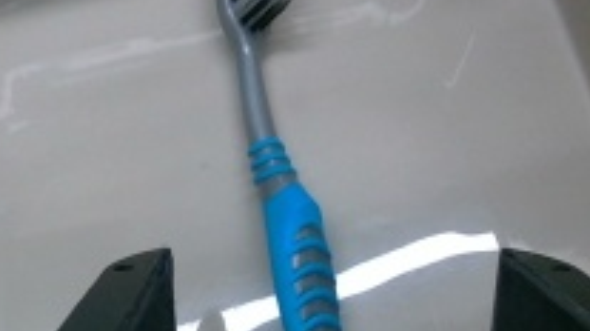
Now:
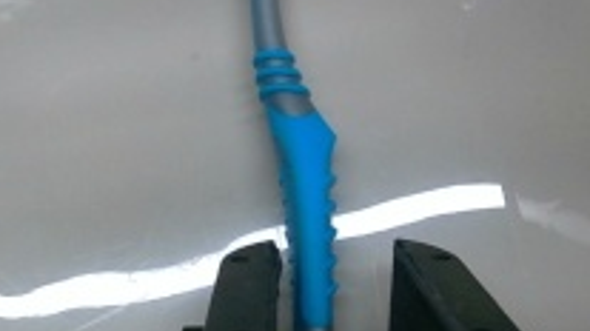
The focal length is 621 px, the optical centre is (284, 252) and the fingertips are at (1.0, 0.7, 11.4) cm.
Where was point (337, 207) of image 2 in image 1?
[331, 268]
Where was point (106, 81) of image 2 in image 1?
[112, 181]
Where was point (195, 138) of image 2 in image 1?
[196, 222]
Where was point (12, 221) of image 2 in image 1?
[35, 307]
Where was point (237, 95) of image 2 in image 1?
[232, 181]
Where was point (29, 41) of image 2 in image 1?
[39, 152]
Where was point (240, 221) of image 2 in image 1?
[240, 290]
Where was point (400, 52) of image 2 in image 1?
[384, 125]
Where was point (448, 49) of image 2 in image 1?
[429, 118]
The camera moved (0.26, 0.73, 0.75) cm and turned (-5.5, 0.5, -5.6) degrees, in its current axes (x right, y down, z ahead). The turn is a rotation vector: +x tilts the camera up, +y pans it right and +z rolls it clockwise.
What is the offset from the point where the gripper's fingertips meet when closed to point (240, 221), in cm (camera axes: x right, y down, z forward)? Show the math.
In image 1: (240, 290)
Lens distortion: small
Without the rotation = (240, 290) rotated by (5.5, -0.5, 5.6) degrees = (234, 226)
Parallax in x = 234 - 240 = -6 px, too small to triangulate
Estimated depth ≈ 11.9 cm
Right of the camera = (x - centre x) · depth / focal length = (240 - 284) · 11.9 / 621 = -0.8 cm
Down from the camera = (y - centre y) · depth / focal length = (221 - 252) · 11.9 / 621 = -0.6 cm
Offset = (right, down, depth) - fingertips = (-0.8, -0.6, 11.9) - (1.0, 0.7, 11.4) = (-1.8, -1.3, 0.5) cm
Between the fingers? maybe
